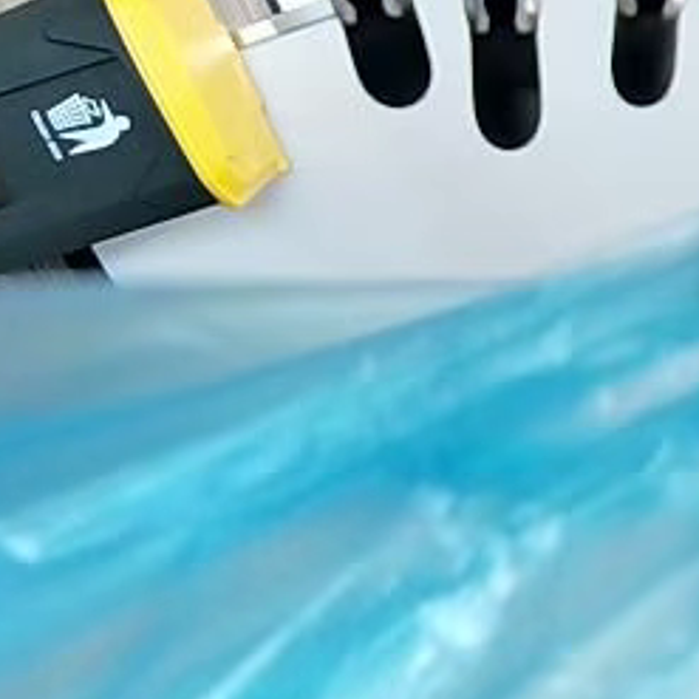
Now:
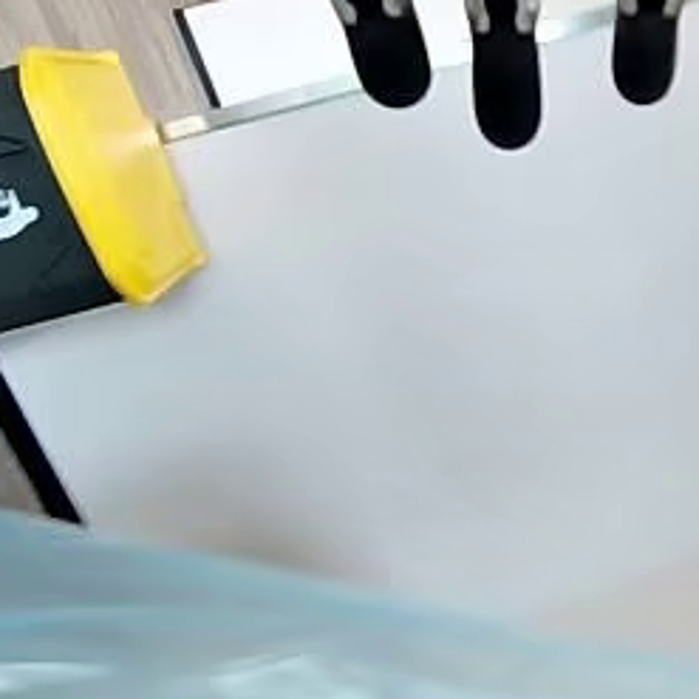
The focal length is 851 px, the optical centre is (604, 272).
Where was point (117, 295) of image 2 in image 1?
[212, 199]
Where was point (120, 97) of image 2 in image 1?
[194, 4]
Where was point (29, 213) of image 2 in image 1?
[122, 122]
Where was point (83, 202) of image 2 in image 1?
[172, 108]
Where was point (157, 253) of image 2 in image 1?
[244, 158]
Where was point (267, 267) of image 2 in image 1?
[346, 170]
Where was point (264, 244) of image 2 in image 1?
[342, 147]
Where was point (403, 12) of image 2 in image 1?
on the gripper
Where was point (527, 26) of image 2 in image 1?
on the gripper
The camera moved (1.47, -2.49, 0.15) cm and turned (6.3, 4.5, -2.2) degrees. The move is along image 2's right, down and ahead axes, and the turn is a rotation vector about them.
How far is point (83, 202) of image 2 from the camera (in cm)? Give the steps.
Same point in image 1: (172, 108)
Lens distortion: small
Corrected for the turn = (172, 108) rotated by (-6.3, -4.5, 2.2) degrees = (97, 180)
Shift in y = 180 - 202 = -22 px
Pixels from centre = 180 - 272 = -92 px
Depth = (focal length · move down - pixels from centre · move ahead) / shift = (851 · (-2.49) - (-92) · 0.15) / (-22) = (-2118.99 - (-13.8)) / (-22) = -2105.19 / (-22) = 95.7 cm
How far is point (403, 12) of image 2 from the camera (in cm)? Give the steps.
Same point in image 1: it moves with the camera, so can't triangulate
Estimated depth ≈ 15.8 cm
